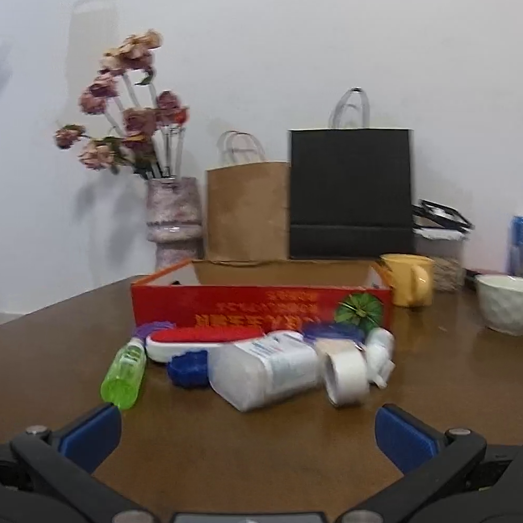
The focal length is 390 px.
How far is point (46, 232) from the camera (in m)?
1.128
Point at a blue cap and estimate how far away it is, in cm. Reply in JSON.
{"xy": [189, 366], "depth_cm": 36.2}
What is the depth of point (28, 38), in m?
0.965
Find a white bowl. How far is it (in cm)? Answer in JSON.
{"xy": [511, 301], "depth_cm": 43.9}
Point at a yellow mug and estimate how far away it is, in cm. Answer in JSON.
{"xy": [406, 280], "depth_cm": 60.7}
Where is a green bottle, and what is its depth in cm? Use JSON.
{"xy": [124, 375], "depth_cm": 32.9}
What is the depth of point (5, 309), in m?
1.289
